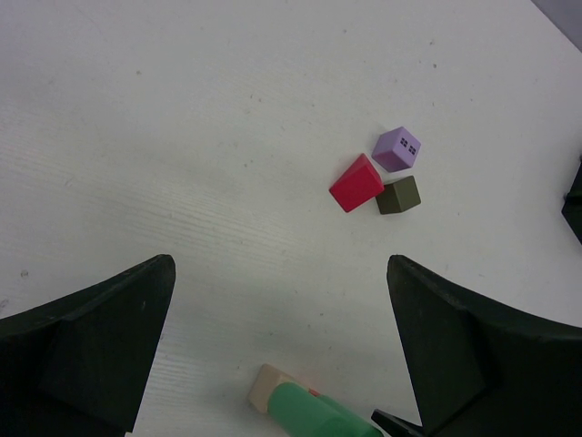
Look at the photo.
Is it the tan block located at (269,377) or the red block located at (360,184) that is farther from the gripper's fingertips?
The red block.
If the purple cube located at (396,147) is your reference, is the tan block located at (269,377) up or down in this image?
Down.
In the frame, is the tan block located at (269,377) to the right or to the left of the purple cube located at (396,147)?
Left.
